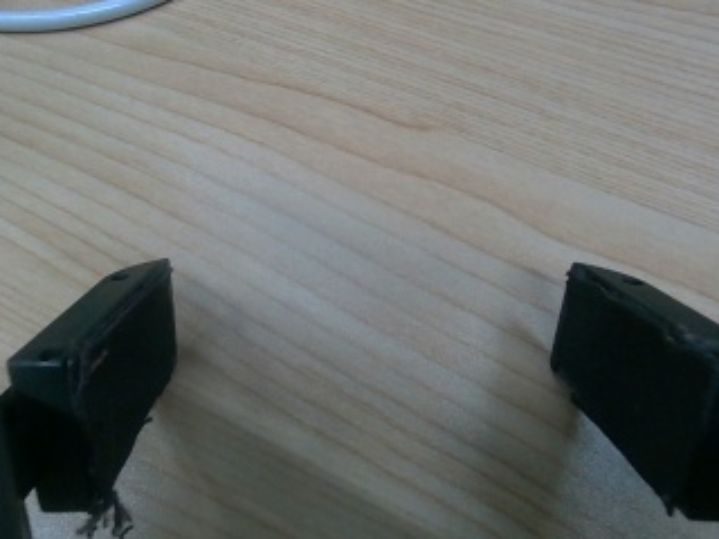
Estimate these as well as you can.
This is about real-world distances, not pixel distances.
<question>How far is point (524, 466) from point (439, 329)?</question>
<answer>3.4 cm</answer>
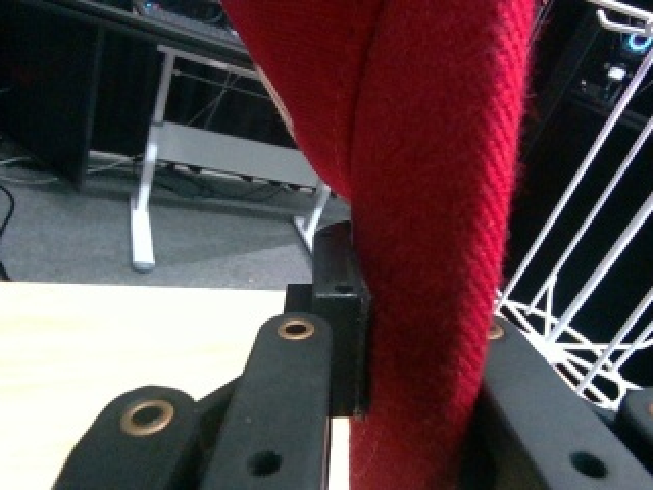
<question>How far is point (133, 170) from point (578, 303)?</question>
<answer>203.1 cm</answer>
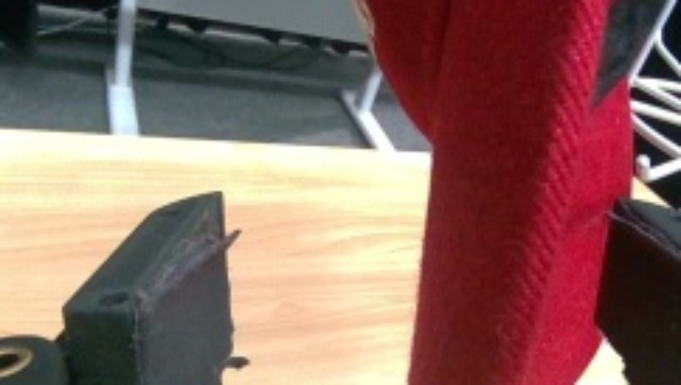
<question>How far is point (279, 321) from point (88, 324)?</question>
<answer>29.9 cm</answer>
